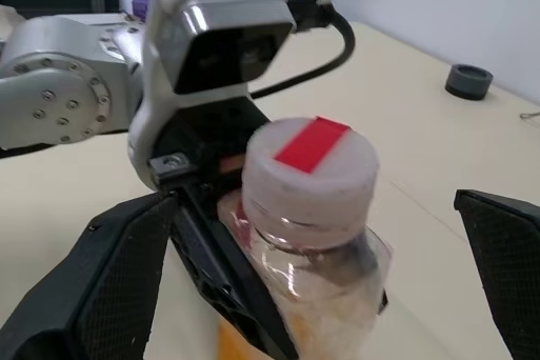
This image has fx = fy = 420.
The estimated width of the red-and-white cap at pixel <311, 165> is 3.8 cm.
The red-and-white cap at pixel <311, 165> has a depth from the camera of 11.6 cm.
